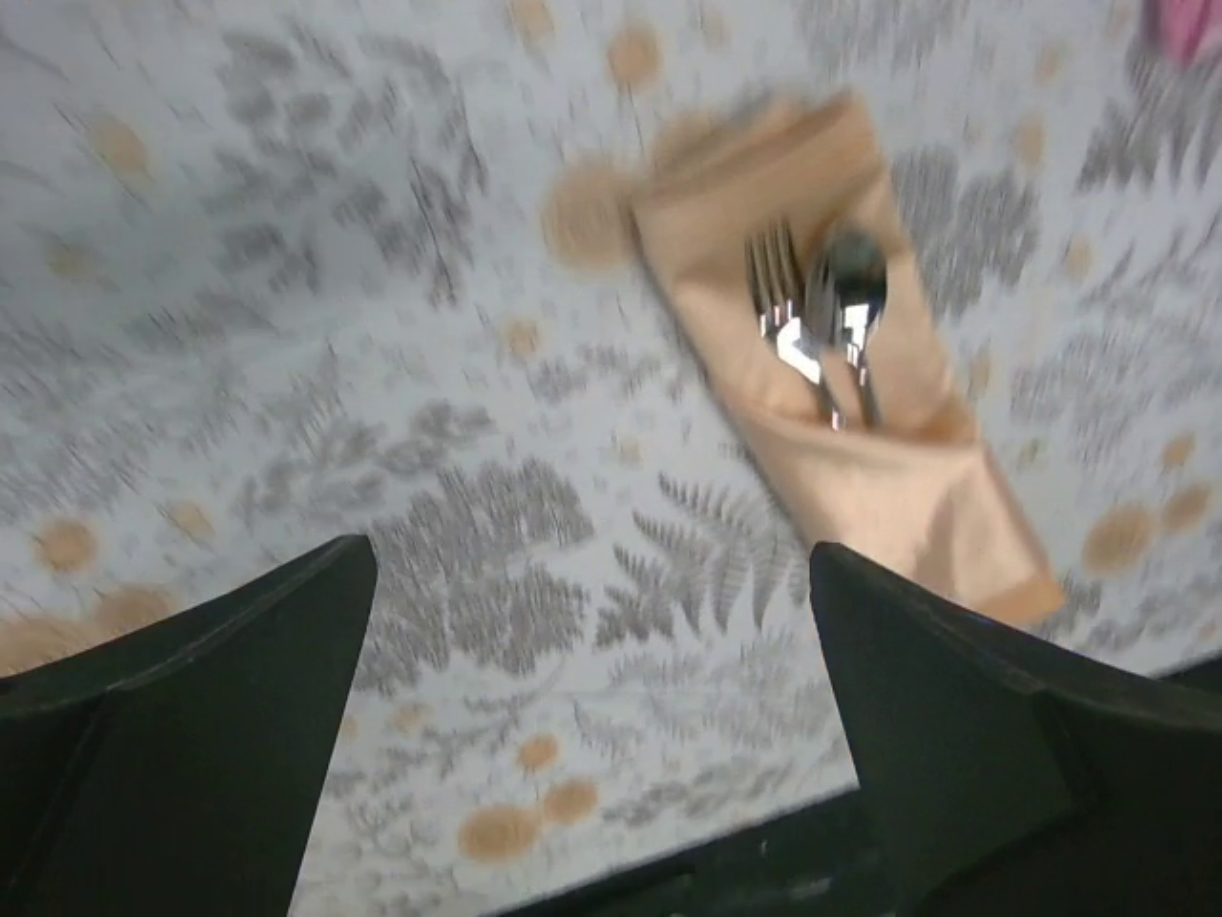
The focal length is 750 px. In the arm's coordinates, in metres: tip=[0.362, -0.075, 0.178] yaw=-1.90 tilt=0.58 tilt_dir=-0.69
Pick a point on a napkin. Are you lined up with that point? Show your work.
Napkin: at (909, 491)
Spot straight below the gripper: (504, 382)
Gap right in the picture ≈ 0.171 m
Gap up in the picture ≈ -0.051 m
Picture right, in the arm's axes = (cos(yaw), sin(yaw)) = (cos(-1.90), sin(-1.90)) = (-0.323, -0.946)
Picture up, in the arm's axes = (-sin(yaw), cos(yaw)) = (0.946, -0.323)
Move = gap right × picture right + gap up × picture up = 0.171 × (-0.323, -0.946) + (-0.051) × (0.946, -0.323) = (-0.103, -0.145) m
Goal = tip + move = (0.362, -0.075) + (-0.103, -0.145) = (0.259, -0.220) m
Distance to move = √((-0.103)² + (-0.145)²) = 0.178 m
Lined up (within 0.02 m)? 0.178 ≥ 0.02, so no
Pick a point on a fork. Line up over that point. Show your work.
Fork: at (774, 276)
Spot straight below the gripper: (504, 382)
Gap right in the picture ≈ 0.101 m
Gap up in the picture ≈ 0.041 m
Picture right, in the arm's axes = (cos(yaw), sin(yaw)) = (cos(-1.90), sin(-1.90)) = (-0.323, -0.946)
Picture up, in the arm's axes = (-sin(yaw), cos(yaw)) = (0.946, -0.323)
Move = gap right × picture right + gap up × picture up = 0.101 × (-0.323, -0.946) + 0.041 × (0.946, -0.323) = (0.006, -0.109) m
Goal = tip + move = (0.362, -0.075) + (0.006, -0.109) = (0.368, -0.184) m
Distance to move = √(0.006² + (-0.109)²) = 0.109 m
Already lined up (within 0.02 m)? 0.109 ≥ 0.02, so no
